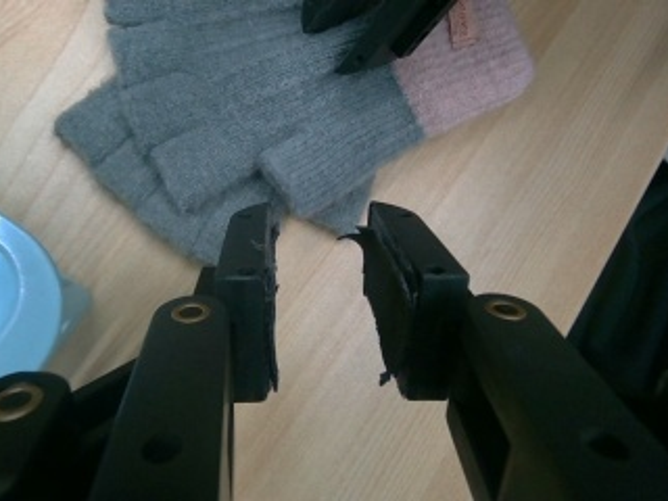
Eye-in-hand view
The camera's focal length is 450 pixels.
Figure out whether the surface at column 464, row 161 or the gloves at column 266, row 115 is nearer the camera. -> The gloves at column 266, row 115, I think.
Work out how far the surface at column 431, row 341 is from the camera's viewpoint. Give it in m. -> Maybe 0.084 metres.
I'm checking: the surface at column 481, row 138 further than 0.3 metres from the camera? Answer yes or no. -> no
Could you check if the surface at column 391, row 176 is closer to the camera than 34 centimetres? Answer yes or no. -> yes
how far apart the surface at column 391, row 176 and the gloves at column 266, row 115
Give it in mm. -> approx 61 millimetres
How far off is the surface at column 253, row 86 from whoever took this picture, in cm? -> Maybe 17.2 centimetres.
